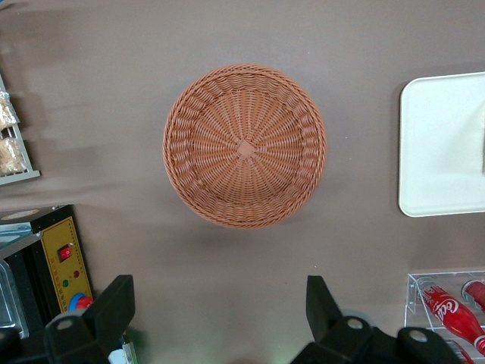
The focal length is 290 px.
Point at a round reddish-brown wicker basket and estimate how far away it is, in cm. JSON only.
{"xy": [245, 136], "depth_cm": 56.9}
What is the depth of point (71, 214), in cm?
61.7
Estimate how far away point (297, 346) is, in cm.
67.2
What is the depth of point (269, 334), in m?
0.67
